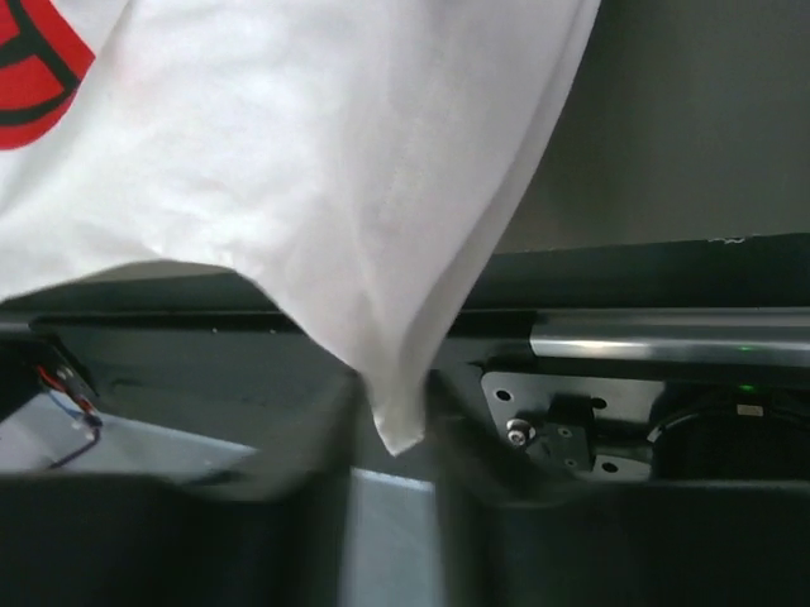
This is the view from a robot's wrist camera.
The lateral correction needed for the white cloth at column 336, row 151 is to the left.
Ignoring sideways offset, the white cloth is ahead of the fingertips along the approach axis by 0.073 m.
